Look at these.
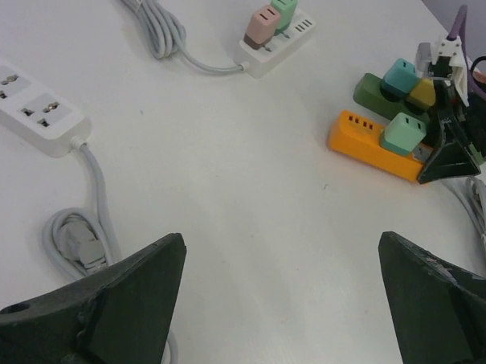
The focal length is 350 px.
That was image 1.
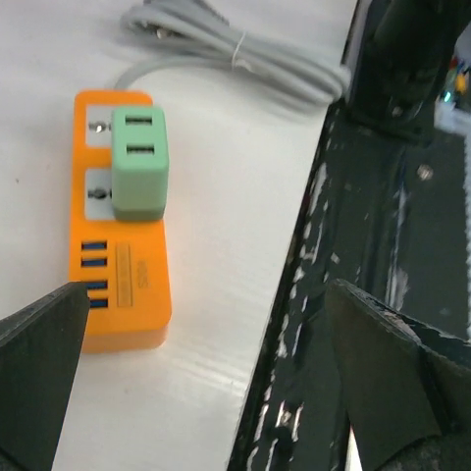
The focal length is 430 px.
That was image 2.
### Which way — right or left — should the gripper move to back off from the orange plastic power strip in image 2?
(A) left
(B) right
(B)

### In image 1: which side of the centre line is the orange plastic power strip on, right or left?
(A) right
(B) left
(A)

